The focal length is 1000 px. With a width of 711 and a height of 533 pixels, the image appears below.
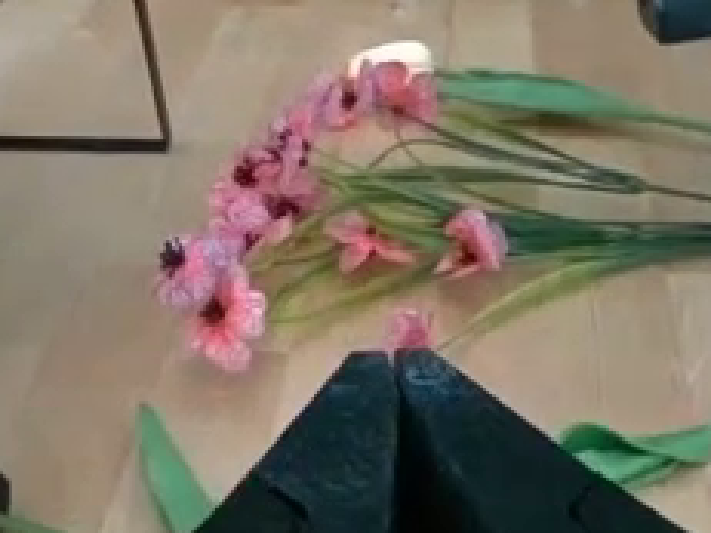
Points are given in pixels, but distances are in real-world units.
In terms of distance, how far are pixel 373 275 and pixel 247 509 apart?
33.3 centimetres

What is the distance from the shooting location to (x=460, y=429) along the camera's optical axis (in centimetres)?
8.6

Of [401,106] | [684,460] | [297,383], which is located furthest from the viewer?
[401,106]

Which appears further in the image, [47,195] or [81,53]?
[81,53]

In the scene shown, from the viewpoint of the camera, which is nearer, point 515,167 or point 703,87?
point 515,167

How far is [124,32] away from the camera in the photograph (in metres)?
0.598

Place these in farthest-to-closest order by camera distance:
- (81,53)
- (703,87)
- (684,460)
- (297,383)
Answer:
(81,53) > (703,87) > (297,383) > (684,460)

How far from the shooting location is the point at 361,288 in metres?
0.396

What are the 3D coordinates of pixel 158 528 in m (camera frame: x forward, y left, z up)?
(0.316, 0.063, -0.083)

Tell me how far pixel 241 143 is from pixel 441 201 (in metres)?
0.121

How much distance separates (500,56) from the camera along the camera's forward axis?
549mm

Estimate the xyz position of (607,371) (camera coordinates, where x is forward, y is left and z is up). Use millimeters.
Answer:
(362, -88, -37)

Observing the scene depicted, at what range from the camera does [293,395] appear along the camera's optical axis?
358 millimetres

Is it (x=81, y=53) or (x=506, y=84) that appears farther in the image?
(x=81, y=53)

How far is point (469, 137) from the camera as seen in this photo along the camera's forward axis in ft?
1.559

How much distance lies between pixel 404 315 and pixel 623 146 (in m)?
0.158

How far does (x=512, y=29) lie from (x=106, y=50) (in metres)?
0.237

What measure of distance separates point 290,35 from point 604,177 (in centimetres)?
22.3

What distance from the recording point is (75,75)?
1.828ft

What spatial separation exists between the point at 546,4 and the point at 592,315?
10.77 inches

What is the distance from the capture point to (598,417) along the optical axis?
0.346 meters

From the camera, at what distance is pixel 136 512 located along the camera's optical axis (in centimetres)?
32.0

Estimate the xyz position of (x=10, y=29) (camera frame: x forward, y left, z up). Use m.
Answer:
(0.612, 0.219, 0.151)
